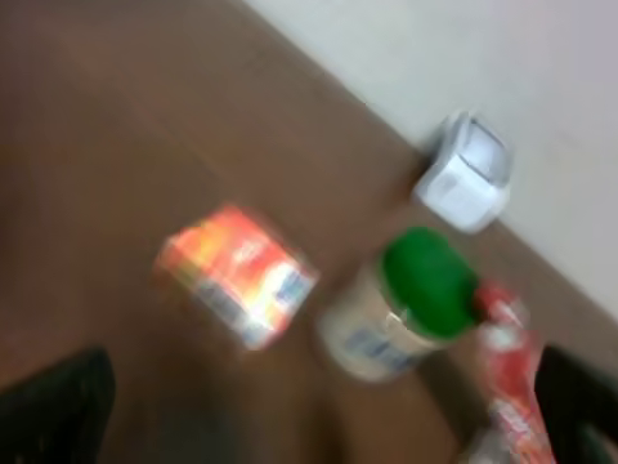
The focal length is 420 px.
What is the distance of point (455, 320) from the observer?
21.4 centimetres

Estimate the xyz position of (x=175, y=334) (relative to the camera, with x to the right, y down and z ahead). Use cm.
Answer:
(-7.0, 5.4, 22.1)

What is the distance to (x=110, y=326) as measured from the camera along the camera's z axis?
205 millimetres

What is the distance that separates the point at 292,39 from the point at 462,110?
24.2 cm

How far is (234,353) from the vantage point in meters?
0.234

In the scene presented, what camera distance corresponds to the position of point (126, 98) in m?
0.327

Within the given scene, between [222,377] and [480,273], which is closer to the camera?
[222,377]

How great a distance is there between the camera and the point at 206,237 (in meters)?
0.233

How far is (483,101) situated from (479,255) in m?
0.196

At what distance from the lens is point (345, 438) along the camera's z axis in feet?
0.775

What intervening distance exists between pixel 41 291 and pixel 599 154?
1.948 feet

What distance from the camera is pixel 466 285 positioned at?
0.747 feet

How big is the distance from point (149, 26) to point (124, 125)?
17.7 cm

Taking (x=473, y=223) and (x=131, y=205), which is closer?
(x=131, y=205)

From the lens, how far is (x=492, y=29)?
1.581 feet

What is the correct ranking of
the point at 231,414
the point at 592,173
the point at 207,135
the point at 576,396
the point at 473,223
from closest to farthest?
the point at 576,396 < the point at 231,414 < the point at 207,135 < the point at 473,223 < the point at 592,173

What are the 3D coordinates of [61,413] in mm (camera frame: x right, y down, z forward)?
(-46, 34, 79)

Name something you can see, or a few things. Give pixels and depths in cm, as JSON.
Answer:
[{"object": "packet", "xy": [240, 273], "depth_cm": 22.9}]
